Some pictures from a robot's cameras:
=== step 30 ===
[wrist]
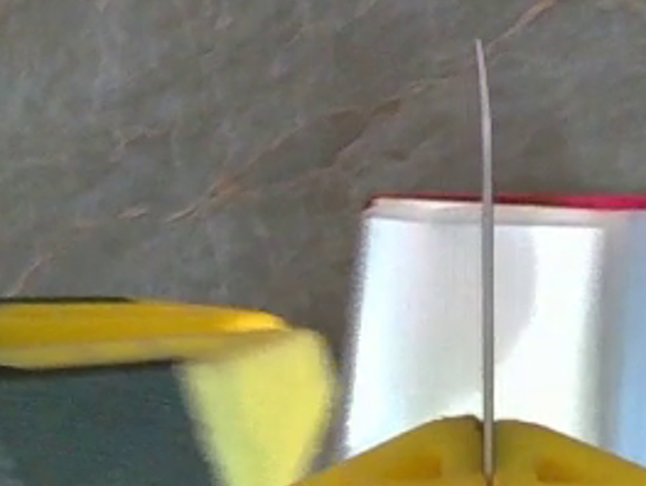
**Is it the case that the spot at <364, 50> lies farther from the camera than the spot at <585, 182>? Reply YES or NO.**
YES

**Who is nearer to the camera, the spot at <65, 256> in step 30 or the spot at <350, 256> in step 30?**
The spot at <350, 256> in step 30

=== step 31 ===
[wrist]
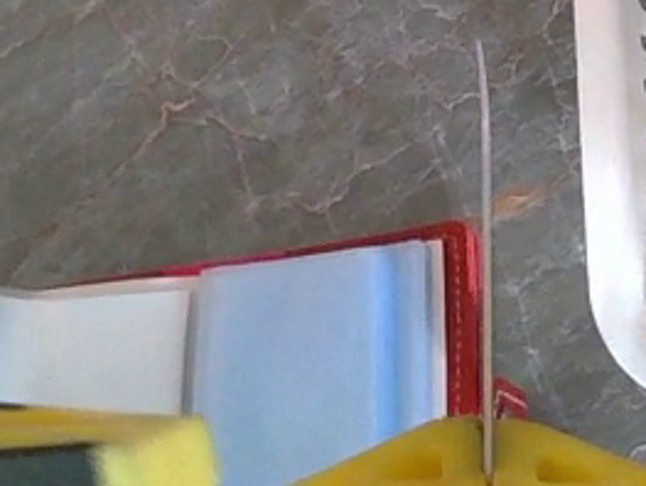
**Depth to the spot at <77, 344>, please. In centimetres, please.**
29.3 cm

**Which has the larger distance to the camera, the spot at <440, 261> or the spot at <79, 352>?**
The spot at <79, 352>

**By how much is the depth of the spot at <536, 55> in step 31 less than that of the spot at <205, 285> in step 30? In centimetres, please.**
7.6 cm

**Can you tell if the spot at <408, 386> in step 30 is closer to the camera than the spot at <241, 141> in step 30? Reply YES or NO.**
YES

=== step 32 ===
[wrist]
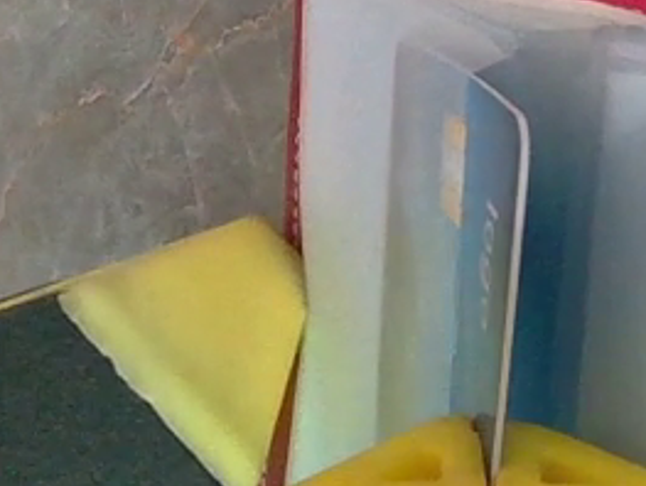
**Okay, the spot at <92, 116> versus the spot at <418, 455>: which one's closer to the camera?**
The spot at <418, 455>

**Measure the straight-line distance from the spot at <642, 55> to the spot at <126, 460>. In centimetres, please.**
7.7 cm

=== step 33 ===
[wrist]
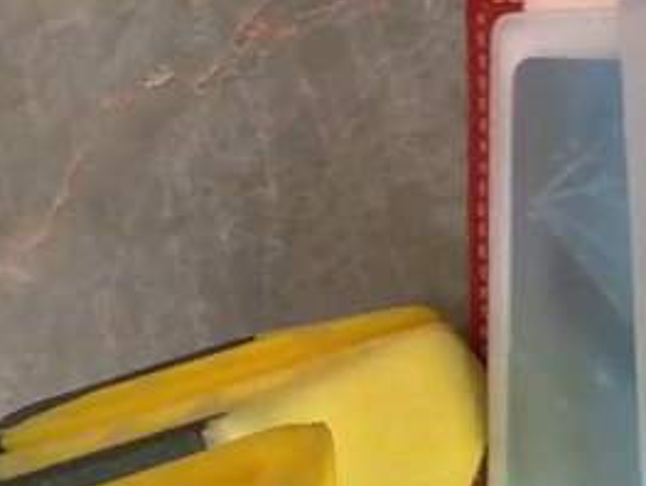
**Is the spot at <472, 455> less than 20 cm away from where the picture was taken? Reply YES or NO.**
YES

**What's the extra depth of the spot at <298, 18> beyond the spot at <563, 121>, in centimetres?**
6.6 cm

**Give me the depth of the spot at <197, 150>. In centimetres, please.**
21.1 cm

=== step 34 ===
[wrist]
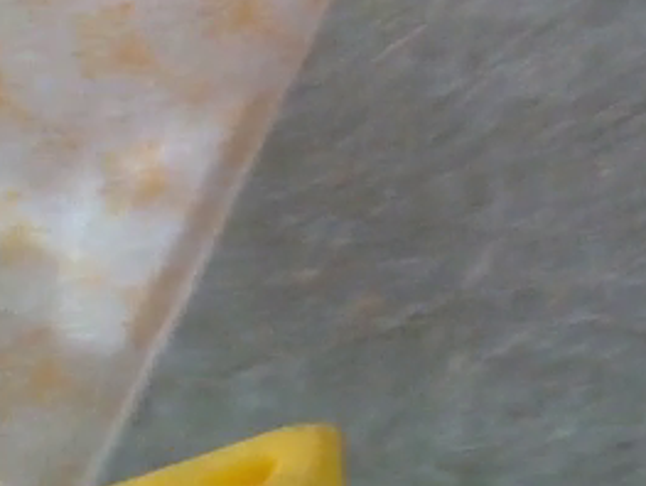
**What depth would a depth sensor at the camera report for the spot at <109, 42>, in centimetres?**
66.7 cm

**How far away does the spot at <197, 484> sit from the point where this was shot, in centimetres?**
8.3 cm

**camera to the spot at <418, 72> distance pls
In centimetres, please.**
54.0 cm

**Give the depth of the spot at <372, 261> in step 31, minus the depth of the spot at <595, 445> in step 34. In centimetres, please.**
-11.0 cm

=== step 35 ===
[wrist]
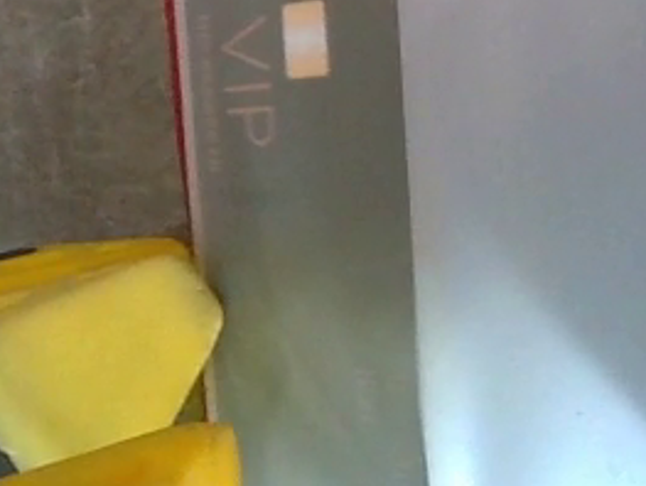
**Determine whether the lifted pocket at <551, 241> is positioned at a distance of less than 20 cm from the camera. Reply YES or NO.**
YES

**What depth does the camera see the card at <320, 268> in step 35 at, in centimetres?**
14.4 cm

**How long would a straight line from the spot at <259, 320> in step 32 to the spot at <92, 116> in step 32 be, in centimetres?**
10.0 cm

